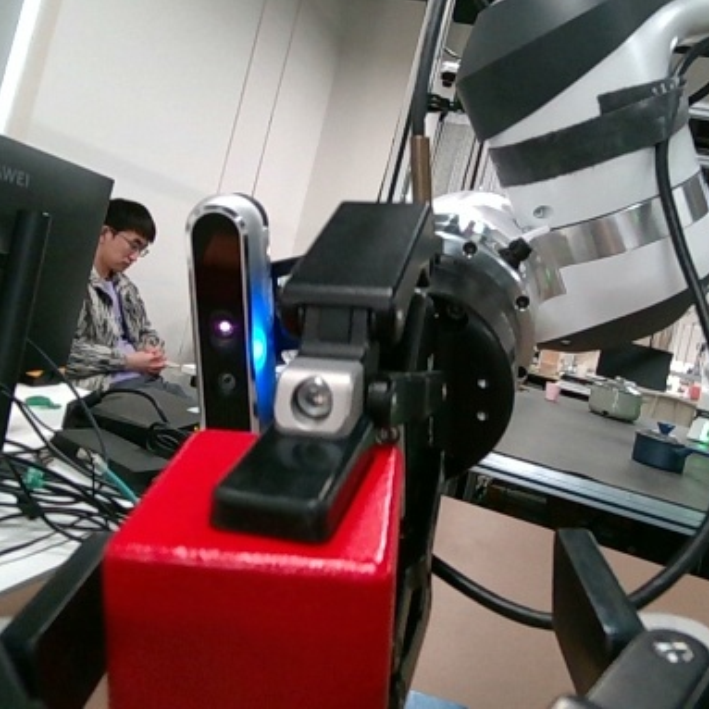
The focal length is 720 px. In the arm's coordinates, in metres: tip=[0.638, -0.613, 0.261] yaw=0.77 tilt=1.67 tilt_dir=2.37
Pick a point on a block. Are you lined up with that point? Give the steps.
Block: at (252, 606)
Spot straight below the gripper: (342, 544)
Offset right in the image ~ -0.013 m
Offset up in the image ~ -0.048 m
Image right, in the arm's axes = (cos(yaw), sin(yaw)) = (cos(0.77), sin(0.77)) = (0.718, 0.696)
Image up, in the arm's axes = (-sin(yaw), cos(yaw)) = (-0.696, 0.718)
Move = offset right * image right + offset up * image up = -0.013 * (0.718, 0.696) + (-0.048) * (-0.696, 0.718) = (0.024, -0.044) m
New position = tip + move = (0.638, -0.613) + (0.024, -0.044) = (0.662, -0.657) m
Distance to move = sqrt(0.024**2 + (-0.044)**2) = 0.050 m
Lined up (within 0.02 m)? 0.050 >= 0.02, so no
